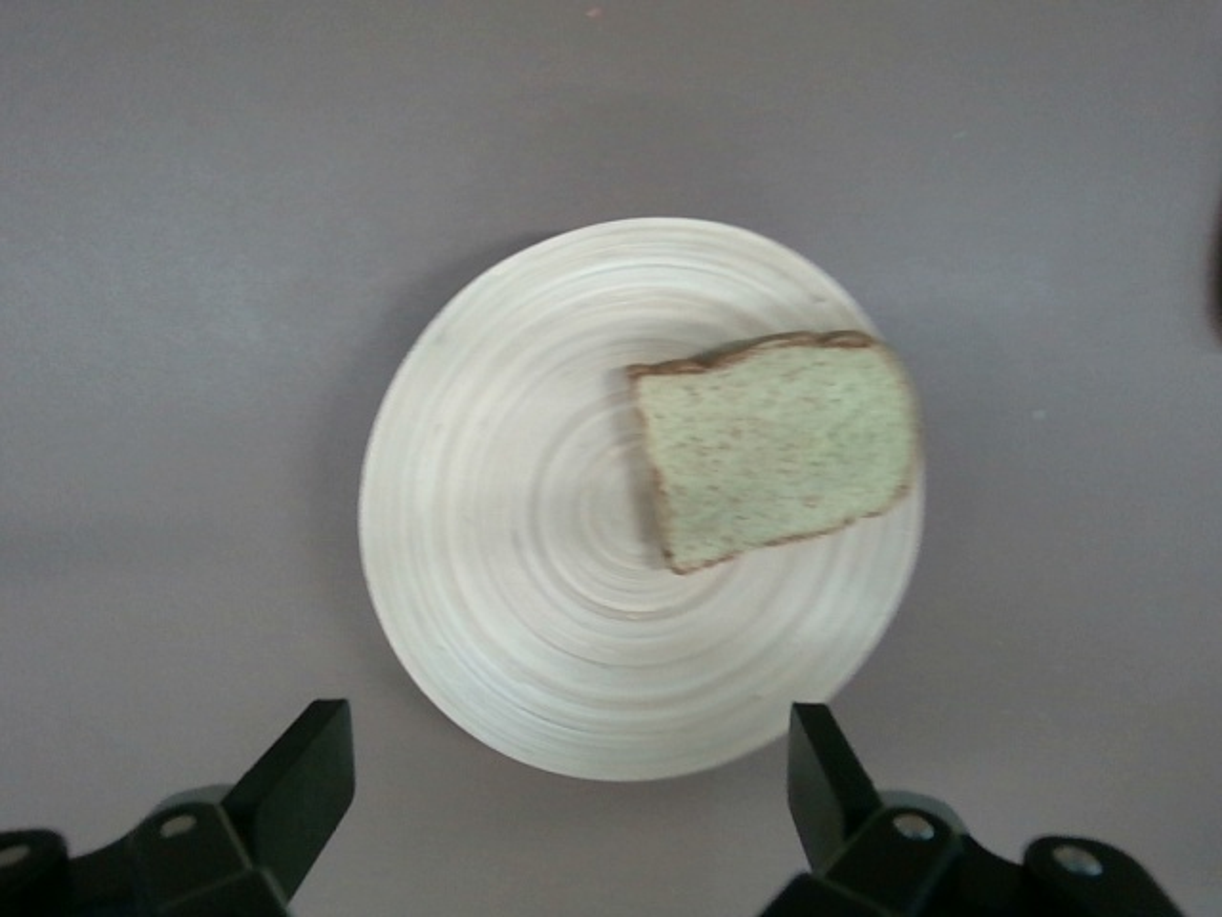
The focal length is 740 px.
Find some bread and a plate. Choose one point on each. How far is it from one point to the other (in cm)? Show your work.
Bread: at (783, 438), depth ≈ 39.5 cm
Plate: at (531, 610), depth ≈ 41.2 cm
Offset in the image plane ≈ 16.6 cm
Depth offset = 41.2 - 39.5 = 1.7 cm
Total distance = sqrt(offset in the image plane^2 + depth offset^2) = sqrt(16.6^2 + 1.7^2) = 16.7 cm
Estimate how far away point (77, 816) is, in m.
0.394
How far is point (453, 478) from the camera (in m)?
0.382
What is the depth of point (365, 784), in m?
0.428
